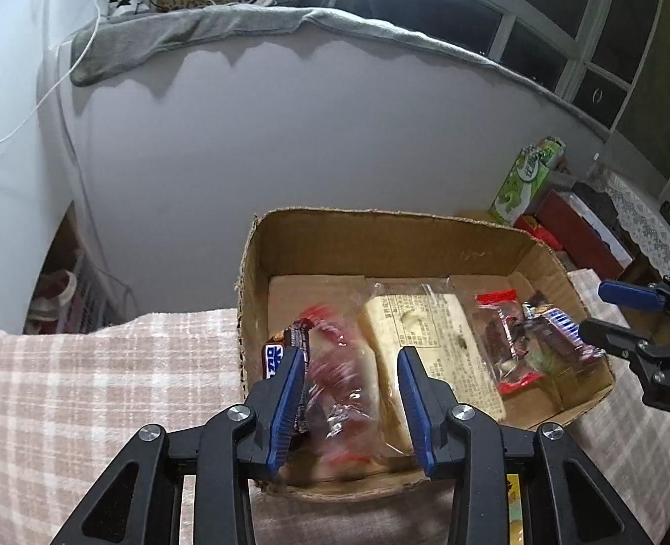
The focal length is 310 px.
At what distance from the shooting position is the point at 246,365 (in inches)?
5.13

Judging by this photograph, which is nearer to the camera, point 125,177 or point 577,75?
point 125,177

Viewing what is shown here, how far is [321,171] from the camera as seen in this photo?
0.611 meters

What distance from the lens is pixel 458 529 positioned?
4.0 centimetres

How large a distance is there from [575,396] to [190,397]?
29.9 cm

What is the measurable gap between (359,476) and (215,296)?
28.87 inches

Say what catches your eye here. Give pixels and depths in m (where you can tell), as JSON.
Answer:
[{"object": "wrapped cracker block", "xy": [431, 337], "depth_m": 0.179}, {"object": "tablecloth", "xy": [83, 377]}, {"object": "clear red-edged packet", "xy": [344, 383]}, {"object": "yellow wrapper", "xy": [513, 487]}, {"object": "open cardboard box", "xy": [386, 243], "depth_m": 0.235}, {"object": "green carton", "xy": [527, 179], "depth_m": 0.713}]

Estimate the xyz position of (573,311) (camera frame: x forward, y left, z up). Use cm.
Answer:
(20.5, -20.7, -3.4)

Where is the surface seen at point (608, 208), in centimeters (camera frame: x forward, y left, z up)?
(76.2, -99.2, 24.2)

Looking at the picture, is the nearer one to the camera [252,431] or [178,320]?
[252,431]

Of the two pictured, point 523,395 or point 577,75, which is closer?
point 523,395

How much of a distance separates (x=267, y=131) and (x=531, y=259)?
1.560 feet

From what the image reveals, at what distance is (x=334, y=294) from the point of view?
9.33 inches

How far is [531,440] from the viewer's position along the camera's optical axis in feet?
0.203

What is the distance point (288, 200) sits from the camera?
0.641 m

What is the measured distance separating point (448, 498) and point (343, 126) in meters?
0.587

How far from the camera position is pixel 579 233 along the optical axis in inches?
24.44

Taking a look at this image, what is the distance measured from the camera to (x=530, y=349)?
199mm
